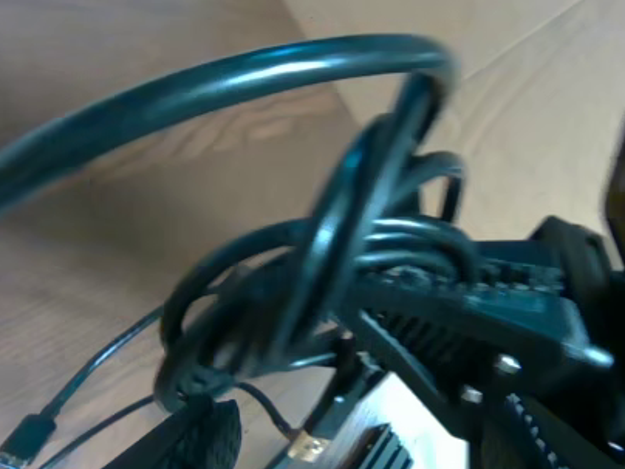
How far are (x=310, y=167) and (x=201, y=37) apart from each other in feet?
0.747

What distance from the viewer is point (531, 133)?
0.767 meters

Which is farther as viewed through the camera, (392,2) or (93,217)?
(392,2)

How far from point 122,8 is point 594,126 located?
660mm

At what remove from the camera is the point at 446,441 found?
695mm

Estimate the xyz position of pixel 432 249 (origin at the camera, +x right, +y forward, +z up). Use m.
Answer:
(0.037, 0.152, -0.005)

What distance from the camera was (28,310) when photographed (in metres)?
0.415

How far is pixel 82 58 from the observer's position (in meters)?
0.555

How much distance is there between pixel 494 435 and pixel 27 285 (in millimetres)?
425

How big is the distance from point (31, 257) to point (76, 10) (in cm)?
30.1

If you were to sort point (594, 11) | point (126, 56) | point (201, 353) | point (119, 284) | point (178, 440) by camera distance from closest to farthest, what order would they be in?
1. point (178, 440)
2. point (201, 353)
3. point (119, 284)
4. point (126, 56)
5. point (594, 11)

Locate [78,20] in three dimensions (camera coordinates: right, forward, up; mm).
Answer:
(-250, 574, 230)

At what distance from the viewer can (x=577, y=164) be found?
745mm

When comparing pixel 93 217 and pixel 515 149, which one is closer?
pixel 93 217

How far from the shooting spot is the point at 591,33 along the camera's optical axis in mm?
681

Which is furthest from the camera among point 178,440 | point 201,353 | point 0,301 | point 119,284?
point 119,284

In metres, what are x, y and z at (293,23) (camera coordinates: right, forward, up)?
(-0.031, 0.898, 0.369)

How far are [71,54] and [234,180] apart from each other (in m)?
0.210

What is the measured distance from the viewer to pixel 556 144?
0.753m

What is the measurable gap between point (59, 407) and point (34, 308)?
83 mm

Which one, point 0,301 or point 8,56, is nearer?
point 0,301

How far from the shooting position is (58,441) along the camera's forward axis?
387mm

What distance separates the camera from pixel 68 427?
1.301 ft
